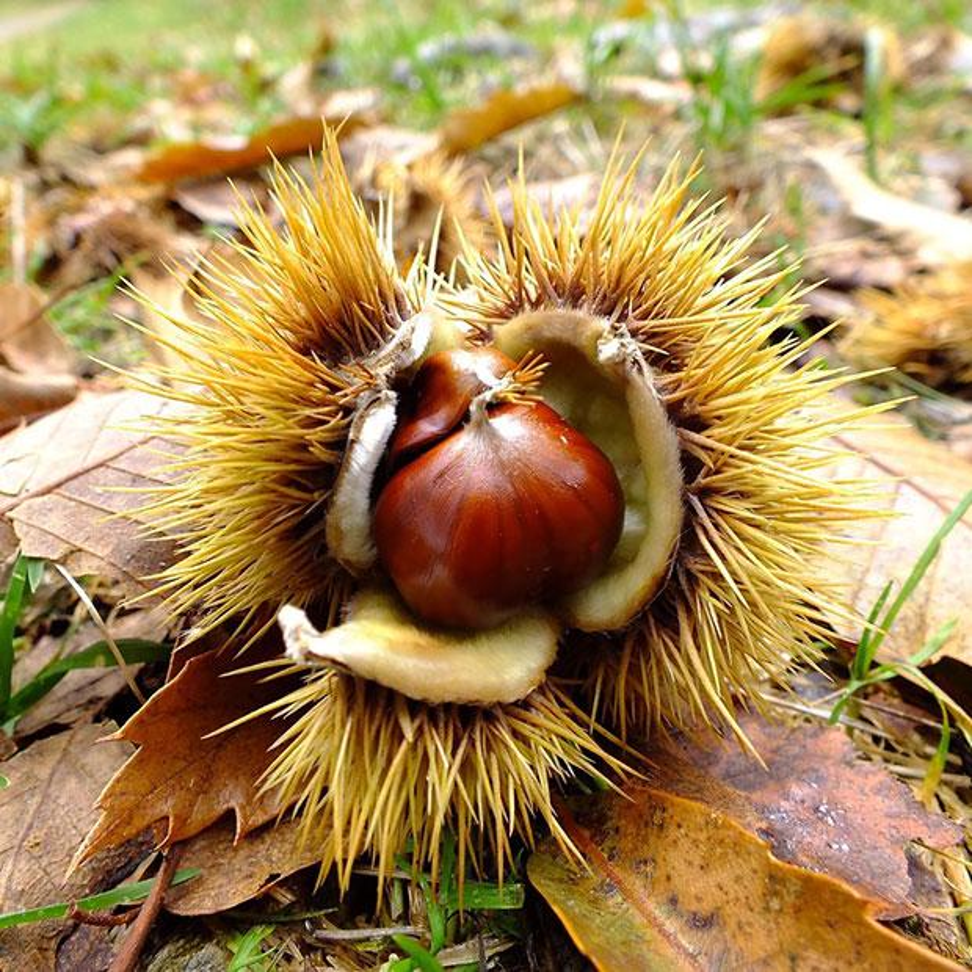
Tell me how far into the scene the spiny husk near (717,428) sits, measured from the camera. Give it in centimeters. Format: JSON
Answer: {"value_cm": 16.4}
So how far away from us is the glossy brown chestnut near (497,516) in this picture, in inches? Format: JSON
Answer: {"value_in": 6.3}
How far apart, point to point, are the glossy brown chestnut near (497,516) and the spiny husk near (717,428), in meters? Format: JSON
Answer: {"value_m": 0.028}
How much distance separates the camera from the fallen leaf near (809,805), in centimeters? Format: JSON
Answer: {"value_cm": 17.0}
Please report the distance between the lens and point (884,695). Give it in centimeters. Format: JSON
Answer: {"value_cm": 19.5}
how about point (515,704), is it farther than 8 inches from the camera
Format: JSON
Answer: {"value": false}
